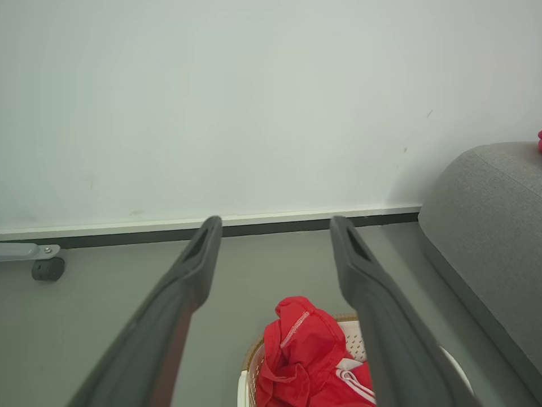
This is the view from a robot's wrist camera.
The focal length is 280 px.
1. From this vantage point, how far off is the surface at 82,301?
23.4in.
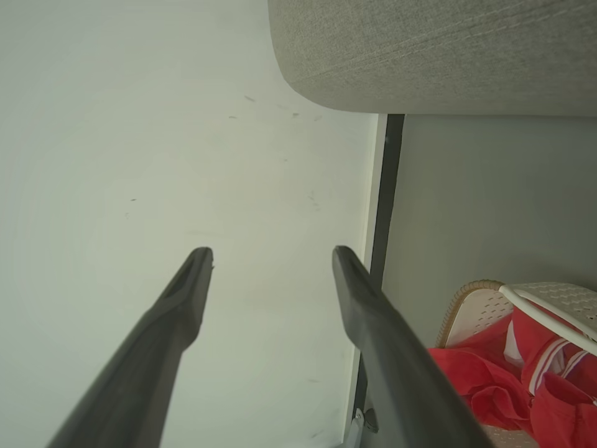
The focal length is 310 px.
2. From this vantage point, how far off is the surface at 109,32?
20.1in.
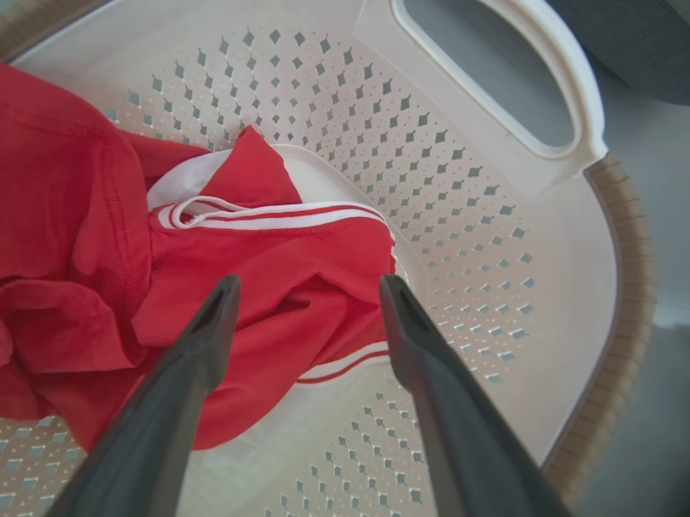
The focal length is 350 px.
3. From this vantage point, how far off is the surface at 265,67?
8.1in.
